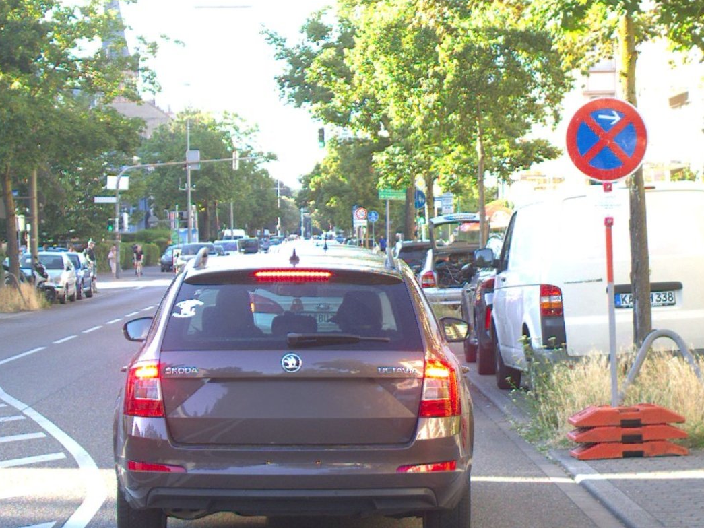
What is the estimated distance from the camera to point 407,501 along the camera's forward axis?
1018 centimetres

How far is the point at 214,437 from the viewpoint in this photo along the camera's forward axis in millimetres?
10240

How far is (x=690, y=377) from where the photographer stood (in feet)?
56.0

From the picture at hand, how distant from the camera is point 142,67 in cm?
5812

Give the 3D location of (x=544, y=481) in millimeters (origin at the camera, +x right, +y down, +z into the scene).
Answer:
(1262, 1412, 15090)

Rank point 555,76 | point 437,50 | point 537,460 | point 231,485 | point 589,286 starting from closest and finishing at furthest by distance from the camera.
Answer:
point 231,485 < point 537,460 < point 589,286 < point 437,50 < point 555,76

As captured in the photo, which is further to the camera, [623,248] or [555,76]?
[555,76]

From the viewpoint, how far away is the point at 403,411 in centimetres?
1034

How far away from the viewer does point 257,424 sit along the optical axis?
33.6 feet

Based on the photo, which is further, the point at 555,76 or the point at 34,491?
the point at 555,76

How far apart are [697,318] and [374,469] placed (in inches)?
397

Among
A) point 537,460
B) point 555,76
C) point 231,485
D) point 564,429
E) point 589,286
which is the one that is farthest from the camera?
point 555,76

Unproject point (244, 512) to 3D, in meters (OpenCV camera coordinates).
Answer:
(-0.48, 1.11, 10.31)

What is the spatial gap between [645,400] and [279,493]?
7.06 metres

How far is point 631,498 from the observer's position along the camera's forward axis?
13.9 meters

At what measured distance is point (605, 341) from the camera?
19841 mm

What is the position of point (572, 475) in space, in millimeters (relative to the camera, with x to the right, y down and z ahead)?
(1477, 1407, 15464)

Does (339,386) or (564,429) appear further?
(564,429)

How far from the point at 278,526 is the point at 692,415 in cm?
687

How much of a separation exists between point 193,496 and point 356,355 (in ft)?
3.14

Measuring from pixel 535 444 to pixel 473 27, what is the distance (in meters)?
12.6

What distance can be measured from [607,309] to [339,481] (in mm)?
9962

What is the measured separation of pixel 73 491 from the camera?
46.9 feet
